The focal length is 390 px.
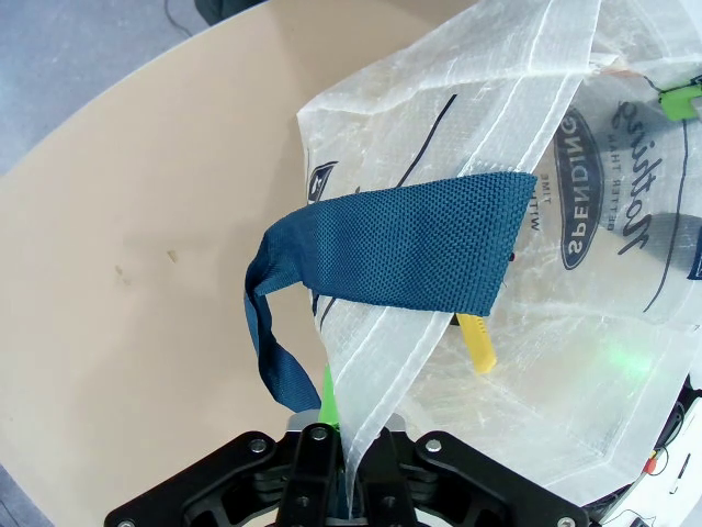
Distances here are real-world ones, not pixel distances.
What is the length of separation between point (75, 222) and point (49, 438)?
243 mm

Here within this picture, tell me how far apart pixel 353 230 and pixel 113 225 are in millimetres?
320

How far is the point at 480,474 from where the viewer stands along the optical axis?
3.42 inches

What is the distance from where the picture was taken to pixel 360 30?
14.82 inches

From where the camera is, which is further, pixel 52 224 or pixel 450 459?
pixel 52 224

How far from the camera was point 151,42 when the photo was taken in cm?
81.1

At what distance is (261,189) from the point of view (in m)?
0.366

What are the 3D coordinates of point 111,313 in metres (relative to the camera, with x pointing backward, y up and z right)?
(-0.338, -0.028, -0.244)

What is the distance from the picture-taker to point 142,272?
1.128ft

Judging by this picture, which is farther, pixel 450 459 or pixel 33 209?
pixel 33 209

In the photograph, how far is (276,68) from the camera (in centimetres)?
35.9

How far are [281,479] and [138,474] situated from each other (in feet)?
1.221

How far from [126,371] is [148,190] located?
0.595 ft

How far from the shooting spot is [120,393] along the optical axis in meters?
0.345

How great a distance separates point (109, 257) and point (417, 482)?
36.0 centimetres

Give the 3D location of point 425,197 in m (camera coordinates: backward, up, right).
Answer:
(-0.104, 0.024, 0.018)

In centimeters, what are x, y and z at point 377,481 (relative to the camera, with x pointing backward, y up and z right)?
(-8.4, -4.6, 0.4)

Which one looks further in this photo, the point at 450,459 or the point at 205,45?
the point at 205,45

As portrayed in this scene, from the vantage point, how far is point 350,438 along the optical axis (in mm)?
104

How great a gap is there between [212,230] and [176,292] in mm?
70

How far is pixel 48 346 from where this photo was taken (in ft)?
1.050
